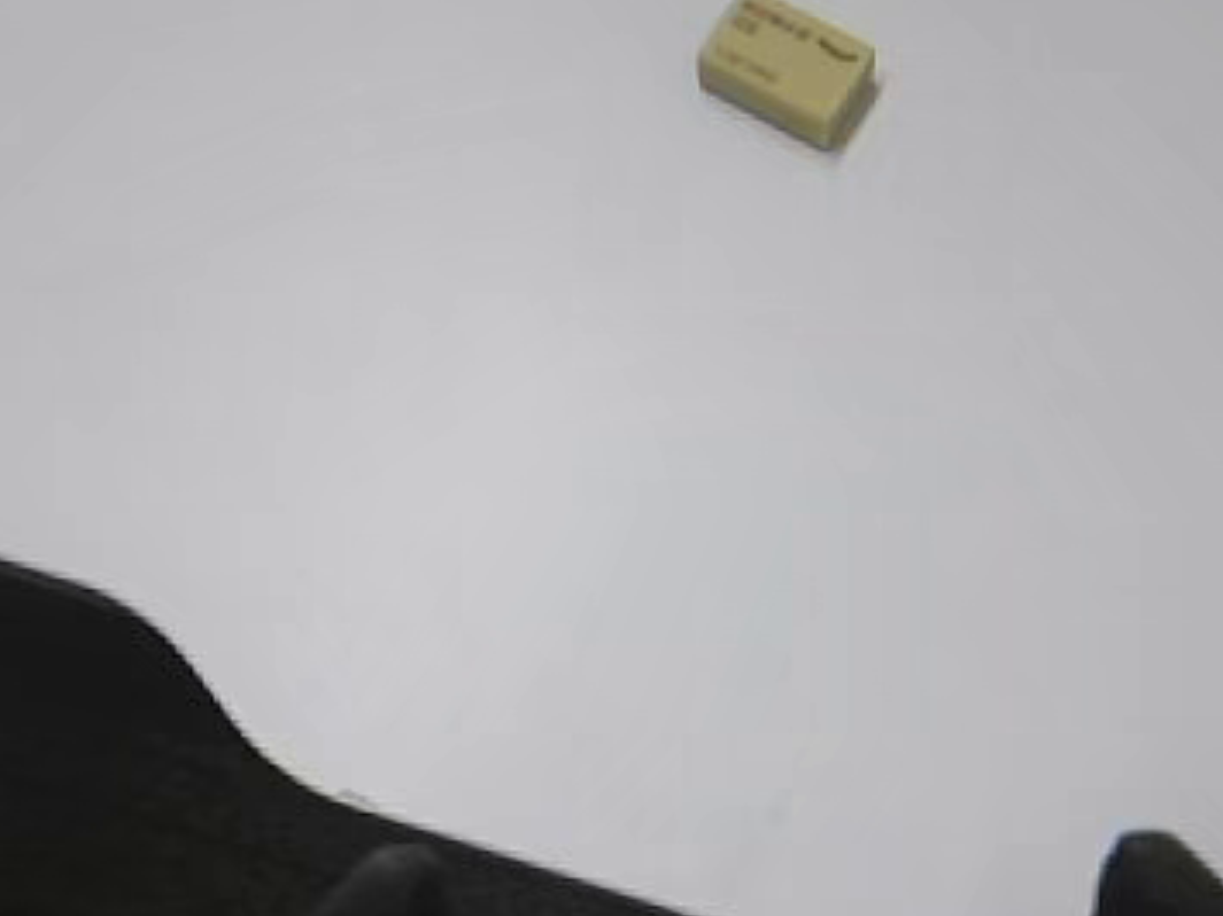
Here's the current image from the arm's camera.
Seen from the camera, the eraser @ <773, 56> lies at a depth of 0.351 metres.
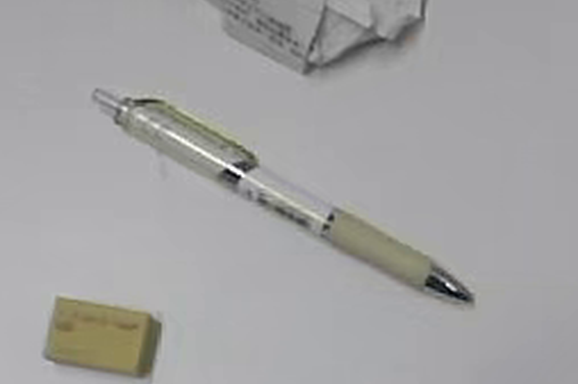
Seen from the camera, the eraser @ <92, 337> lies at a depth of 0.367 metres.
